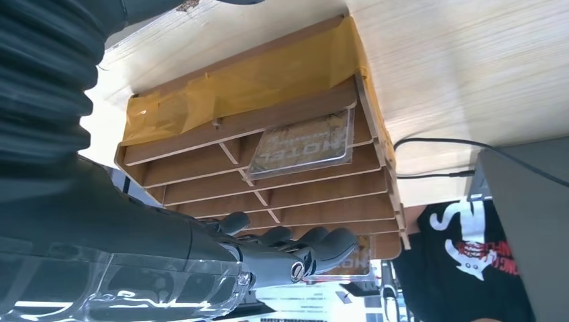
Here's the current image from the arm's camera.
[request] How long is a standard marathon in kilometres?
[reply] About 42 kilometres
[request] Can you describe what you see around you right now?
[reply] I see a brown rack divided into slots on a pale wood-grain surface, with a black robotic hand reaching across in front of it. A black cable runs off to the right toward a grey object, and someone in a black shirt with a white and red print is at the lower right.
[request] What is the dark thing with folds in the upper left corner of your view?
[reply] It is a black, ribbed, flexible sleeve that looks like part of a robot arm.
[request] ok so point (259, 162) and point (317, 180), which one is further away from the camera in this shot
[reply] point (317, 180)
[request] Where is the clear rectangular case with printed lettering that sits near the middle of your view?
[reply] It is in one of the slots of the brown rack.
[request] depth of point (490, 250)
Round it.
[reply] 33 inches
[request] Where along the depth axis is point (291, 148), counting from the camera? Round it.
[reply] 6 inches
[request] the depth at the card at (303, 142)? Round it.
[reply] 6 inches
